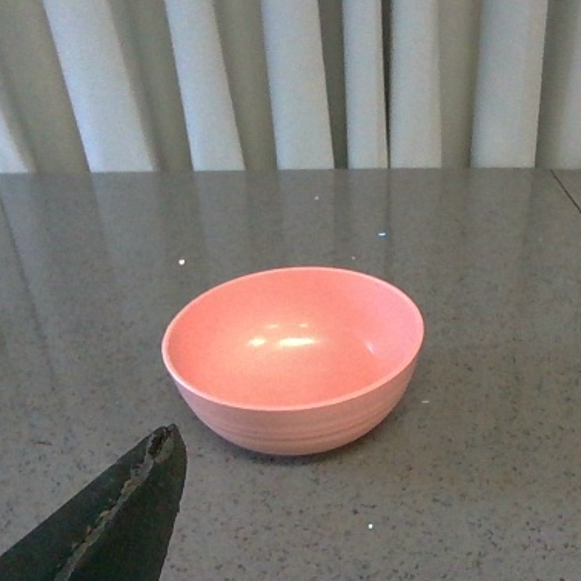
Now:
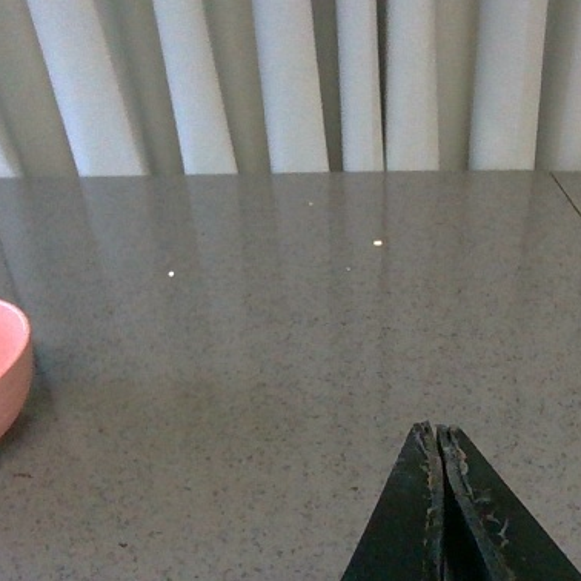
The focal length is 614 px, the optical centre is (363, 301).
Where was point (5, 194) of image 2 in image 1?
[18, 188]
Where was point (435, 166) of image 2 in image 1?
[438, 163]
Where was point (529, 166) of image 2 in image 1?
[530, 164]
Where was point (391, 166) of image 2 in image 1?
[395, 163]
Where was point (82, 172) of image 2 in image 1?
[93, 168]
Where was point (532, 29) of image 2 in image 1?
[533, 30]
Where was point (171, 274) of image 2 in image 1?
[181, 262]
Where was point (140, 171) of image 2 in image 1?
[150, 167]
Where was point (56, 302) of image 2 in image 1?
[70, 287]
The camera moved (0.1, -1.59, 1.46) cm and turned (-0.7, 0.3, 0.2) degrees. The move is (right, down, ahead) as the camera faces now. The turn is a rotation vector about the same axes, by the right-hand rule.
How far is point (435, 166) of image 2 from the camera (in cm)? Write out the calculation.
In image 1: (438, 163)
Lens distortion: small
With the camera's turn undone = (438, 163) rotated by (0.7, -0.3, -0.2) degrees = (434, 155)
Disparity in y = 155 − 166 = -11 px
Pixels from centre = 155 − 301 = -146 px
Depth = (focal length × move down − pixels from centre × move ahead) / disparity = (614 × (-1.59) − (-146) × 1.46) / (-11) = (-976.26 − (-213.16)) / (-11) = -763.1 / (-11) = 69.4 cm
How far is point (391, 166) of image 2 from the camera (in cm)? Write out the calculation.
In image 1: (395, 163)
Lens distortion: small
With the camera's turn undone = (395, 163) rotated by (0.7, -0.3, -0.2) degrees = (391, 155)
Disparity in y = 155 − 166 = -11 px
Pixels from centre = 155 − 301 = -146 px
Depth = (focal length × move down − pixels from centre × move ahead) / disparity = (614 × (-1.59) − (-146) × 1.46) / (-11) = (-976.26 − (-213.16)) / (-11) = -763.1 / (-11) = 69.4 cm
